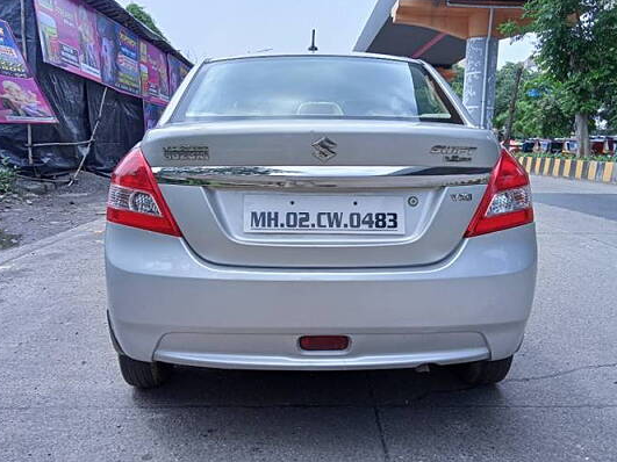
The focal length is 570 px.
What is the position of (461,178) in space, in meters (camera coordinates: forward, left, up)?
(2.02, -0.54, 0.19)

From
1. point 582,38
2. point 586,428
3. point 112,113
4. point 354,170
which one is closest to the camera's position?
point 354,170

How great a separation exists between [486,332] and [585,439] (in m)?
0.67

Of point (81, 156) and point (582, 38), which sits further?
point (582, 38)

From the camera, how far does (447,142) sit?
79.5 inches

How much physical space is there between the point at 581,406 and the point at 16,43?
34.8ft

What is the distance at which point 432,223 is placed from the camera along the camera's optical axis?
199cm

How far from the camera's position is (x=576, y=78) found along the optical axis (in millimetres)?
17513

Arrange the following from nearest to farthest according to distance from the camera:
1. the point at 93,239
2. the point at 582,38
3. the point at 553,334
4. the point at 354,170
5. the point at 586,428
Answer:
the point at 354,170, the point at 586,428, the point at 553,334, the point at 93,239, the point at 582,38

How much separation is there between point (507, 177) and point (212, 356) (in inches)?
49.2

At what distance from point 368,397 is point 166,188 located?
131 centimetres

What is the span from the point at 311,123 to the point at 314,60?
1.06 metres

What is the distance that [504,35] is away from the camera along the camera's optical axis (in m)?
18.6

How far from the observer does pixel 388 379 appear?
275 cm

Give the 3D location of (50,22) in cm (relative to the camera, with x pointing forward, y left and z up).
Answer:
(1090, 501, 405)

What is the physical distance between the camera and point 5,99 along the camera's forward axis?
9097mm

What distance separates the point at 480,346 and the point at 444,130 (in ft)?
2.58

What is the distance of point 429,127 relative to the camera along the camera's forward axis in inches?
81.9

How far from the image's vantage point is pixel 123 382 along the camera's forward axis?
2.70 metres

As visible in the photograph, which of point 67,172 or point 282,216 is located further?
point 67,172

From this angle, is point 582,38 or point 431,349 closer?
point 431,349

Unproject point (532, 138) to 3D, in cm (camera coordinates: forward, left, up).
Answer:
(4115, -1613, 666)

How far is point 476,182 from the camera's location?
80.1 inches
